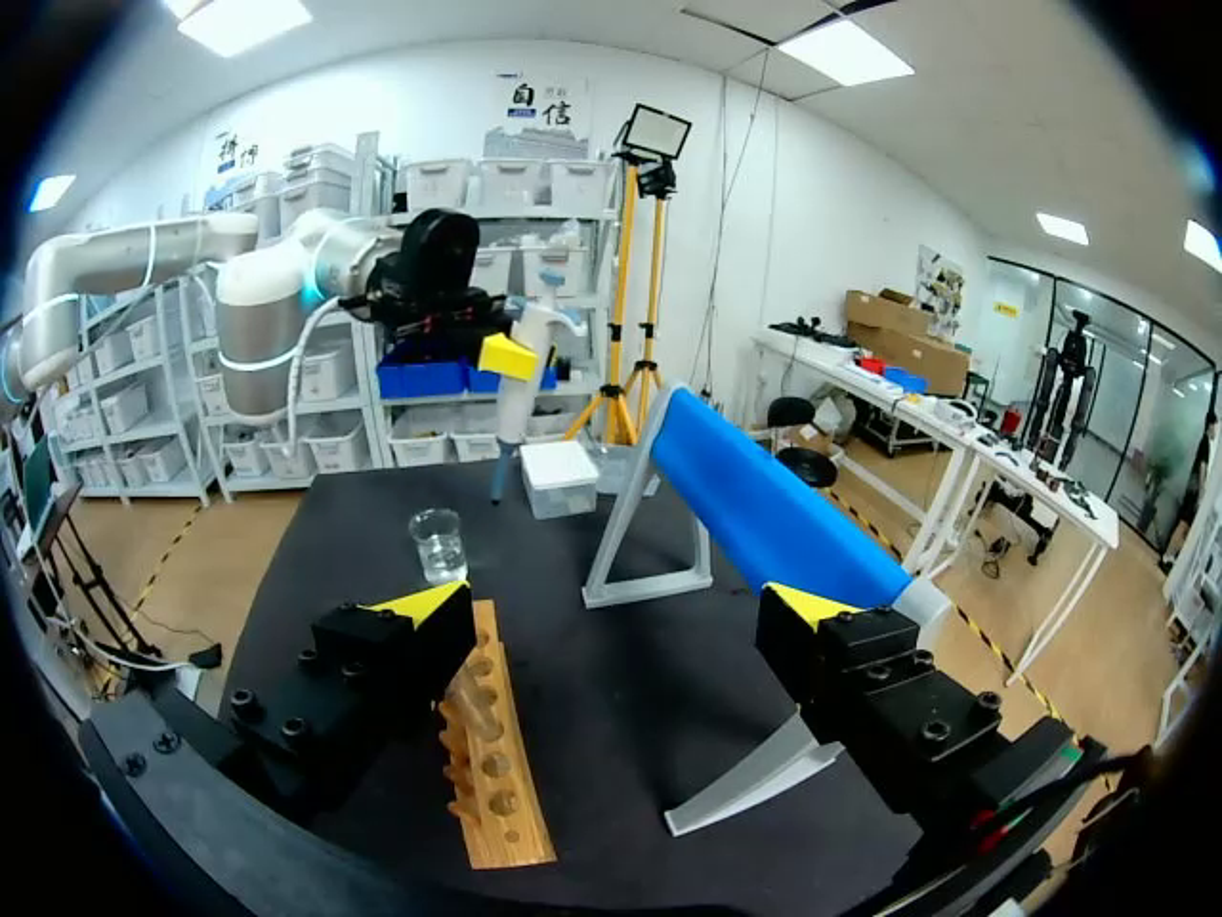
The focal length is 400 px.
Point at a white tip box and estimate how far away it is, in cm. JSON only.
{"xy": [564, 480], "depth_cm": 59.2}
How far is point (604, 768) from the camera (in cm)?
27.0
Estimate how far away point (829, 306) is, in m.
2.799
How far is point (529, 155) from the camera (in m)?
1.786
